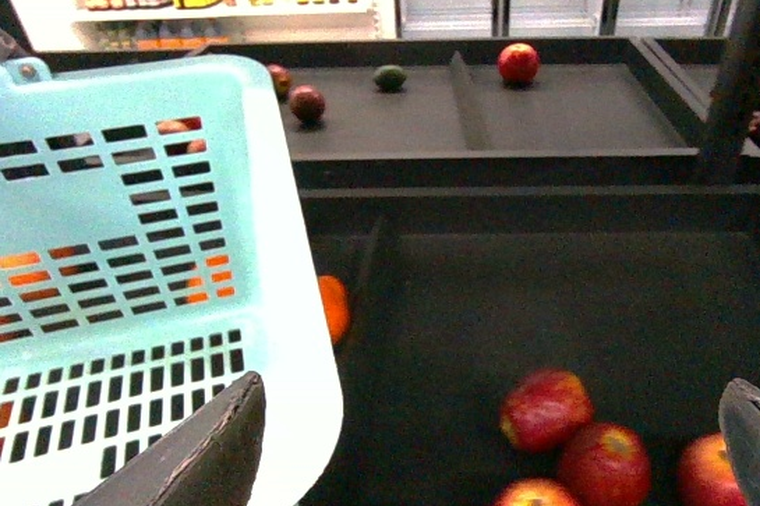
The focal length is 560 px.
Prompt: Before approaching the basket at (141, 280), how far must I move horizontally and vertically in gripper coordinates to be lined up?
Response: Left by 0.227 m; down by 0.133 m.

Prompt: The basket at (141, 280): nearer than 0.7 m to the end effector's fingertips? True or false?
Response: True.

